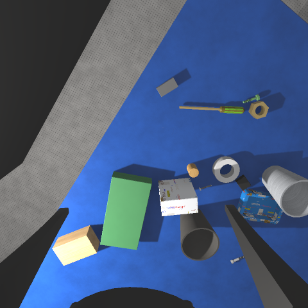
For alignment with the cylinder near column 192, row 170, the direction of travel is right.
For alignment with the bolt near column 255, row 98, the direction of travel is right.
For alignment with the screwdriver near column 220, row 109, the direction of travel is right.
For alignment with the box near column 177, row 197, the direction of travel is right.
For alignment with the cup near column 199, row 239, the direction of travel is right.
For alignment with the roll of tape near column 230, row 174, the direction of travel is right.
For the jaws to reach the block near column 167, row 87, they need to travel 2.6 cm to the right, 6.5 cm up and 36.5 cm forward.
